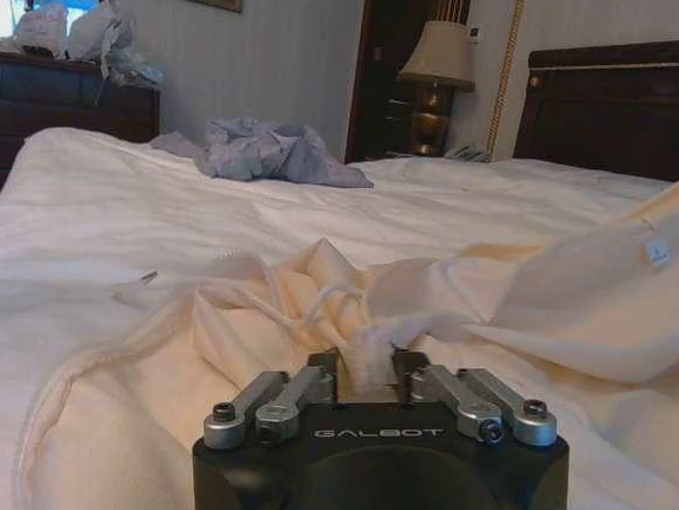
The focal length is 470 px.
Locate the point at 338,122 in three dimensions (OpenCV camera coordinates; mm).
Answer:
(-3, -1072, 3779)

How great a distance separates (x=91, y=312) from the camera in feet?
0.899

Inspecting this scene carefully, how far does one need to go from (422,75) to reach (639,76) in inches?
40.17

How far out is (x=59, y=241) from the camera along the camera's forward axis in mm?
402

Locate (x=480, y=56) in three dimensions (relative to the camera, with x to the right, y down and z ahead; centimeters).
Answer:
(79.7, -112.0, 261.9)

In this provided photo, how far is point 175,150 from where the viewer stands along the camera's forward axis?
47.77 inches

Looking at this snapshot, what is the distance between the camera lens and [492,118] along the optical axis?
2568 millimetres

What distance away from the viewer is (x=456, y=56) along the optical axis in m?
2.462

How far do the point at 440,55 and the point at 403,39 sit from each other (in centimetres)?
117.2

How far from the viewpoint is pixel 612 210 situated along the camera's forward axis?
0.982m

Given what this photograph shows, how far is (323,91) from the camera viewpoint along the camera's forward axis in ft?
11.956

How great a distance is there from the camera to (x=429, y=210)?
0.826m

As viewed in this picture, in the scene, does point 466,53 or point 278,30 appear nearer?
point 466,53

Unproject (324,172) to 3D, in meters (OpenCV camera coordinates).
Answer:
(-0.033, -0.184, 1.042)

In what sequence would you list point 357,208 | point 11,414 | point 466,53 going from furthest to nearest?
point 466,53 → point 357,208 → point 11,414

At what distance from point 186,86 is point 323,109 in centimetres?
105.5

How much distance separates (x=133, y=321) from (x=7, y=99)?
269.4 cm

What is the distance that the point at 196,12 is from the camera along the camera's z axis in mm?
3064

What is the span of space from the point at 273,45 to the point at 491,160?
5.983 feet

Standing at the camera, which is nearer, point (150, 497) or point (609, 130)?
point (150, 497)

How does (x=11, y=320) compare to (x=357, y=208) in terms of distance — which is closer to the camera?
(x=11, y=320)

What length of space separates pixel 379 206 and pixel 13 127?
7.888 feet

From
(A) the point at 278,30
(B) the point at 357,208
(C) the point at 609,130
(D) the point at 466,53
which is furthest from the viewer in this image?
(A) the point at 278,30
